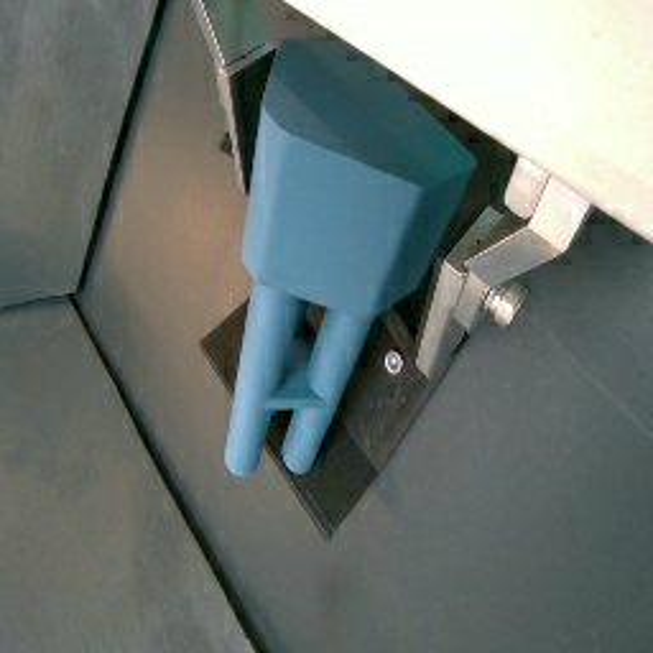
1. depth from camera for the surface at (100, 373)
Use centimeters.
Looking through the camera, the surface at (100, 373) is about 36.4 centimeters away.
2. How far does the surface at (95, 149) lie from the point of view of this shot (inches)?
The distance between the lens and the surface at (95, 149) is 13.1 inches.
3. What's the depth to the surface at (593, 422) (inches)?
Relative to the camera, the surface at (593, 422) sits at a depth of 7.0 inches.
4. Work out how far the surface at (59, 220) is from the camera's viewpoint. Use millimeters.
Along the camera's viewing axis, the surface at (59, 220) is 354 millimeters out.
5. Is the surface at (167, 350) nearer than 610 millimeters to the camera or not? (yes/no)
Yes.
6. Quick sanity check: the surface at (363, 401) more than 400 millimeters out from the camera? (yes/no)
No.
